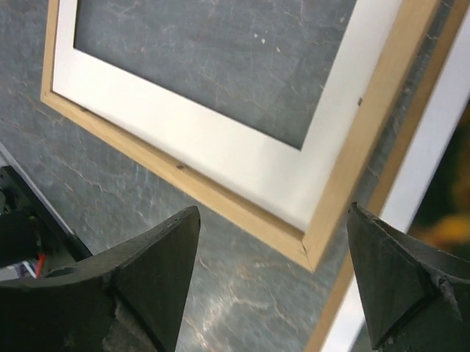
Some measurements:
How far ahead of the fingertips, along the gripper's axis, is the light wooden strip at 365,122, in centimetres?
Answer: 5.5 centimetres.
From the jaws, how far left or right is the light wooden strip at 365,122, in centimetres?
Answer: Right 5.2 centimetres.
